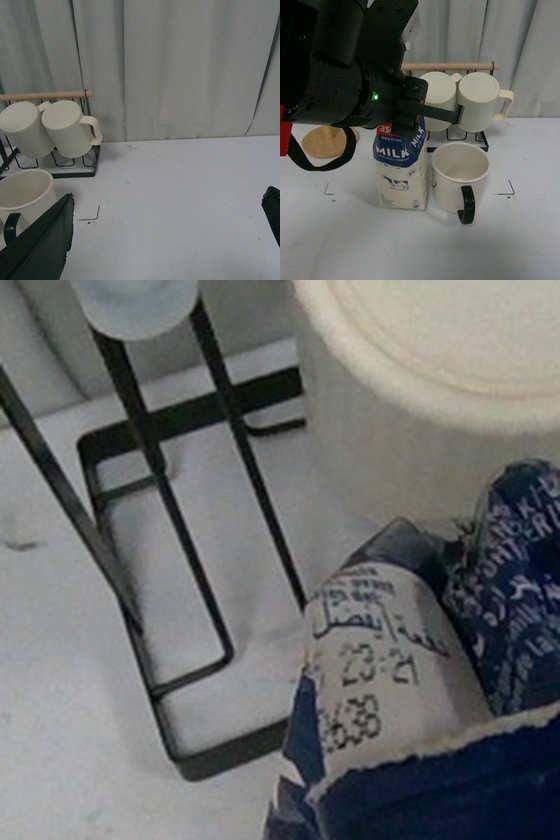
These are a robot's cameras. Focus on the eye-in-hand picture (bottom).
* **pixel x=201, y=673 compared to pixel x=404, y=544, nearer:** pixel x=404, y=544
* **pixel x=256, y=541 or pixel x=520, y=643 nearer camera:** pixel x=520, y=643
* **pixel x=322, y=371 ↔ pixel x=520, y=643 distance (cm):** 13.8
* **measured depth of pixel x=6, y=602 (cm):** 36.3
* **pixel x=215, y=649 depth (from camera) (cm):** 33.4
* **estimated depth of pixel x=322, y=371 (cm):** 20.2
* **Euclidean distance pixel x=201, y=673 to pixel x=404, y=544 (cm):** 24.8
* **pixel x=215, y=649 ↔ pixel x=6, y=602 distance (cm):** 7.4
